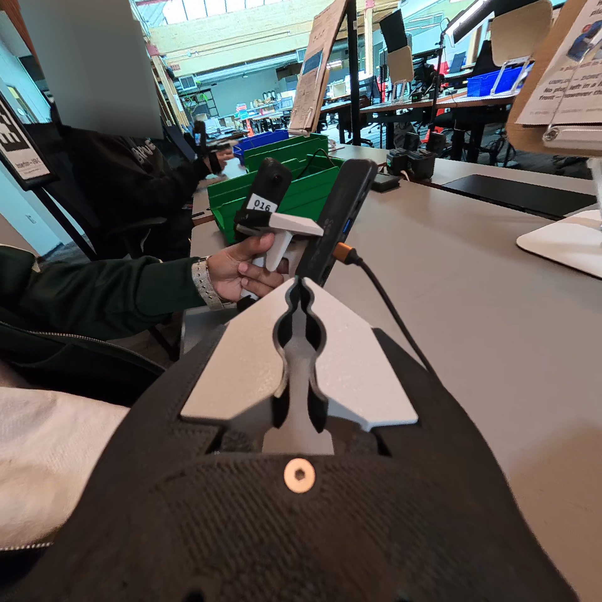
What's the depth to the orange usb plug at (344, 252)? Close to 0.206 m.
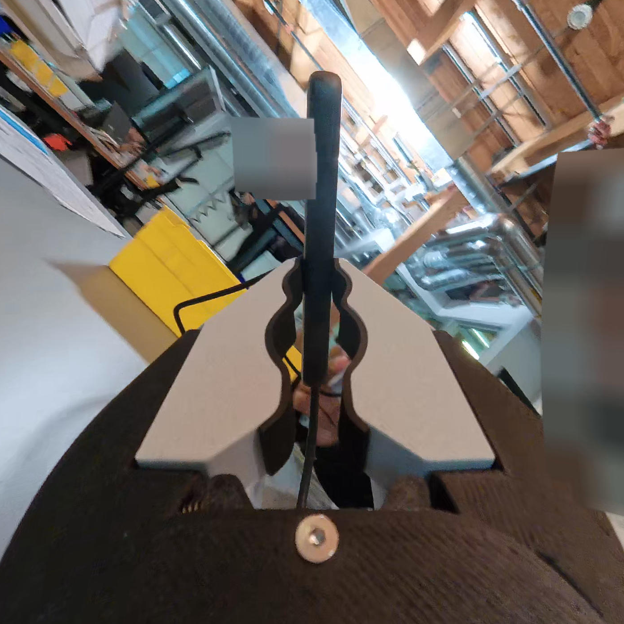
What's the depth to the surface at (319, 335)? Close to 0.142 m.
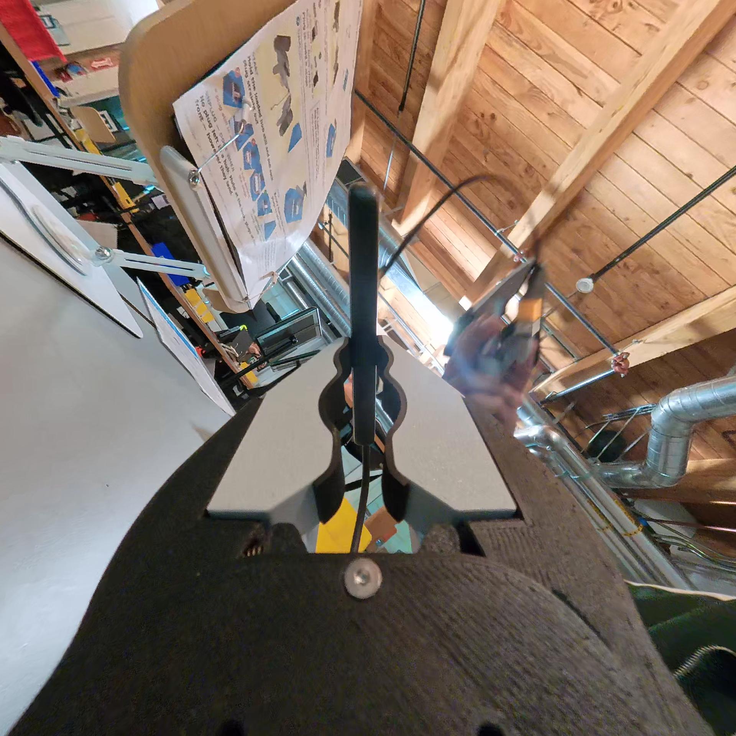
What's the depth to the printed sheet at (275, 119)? Close to 0.328 m.
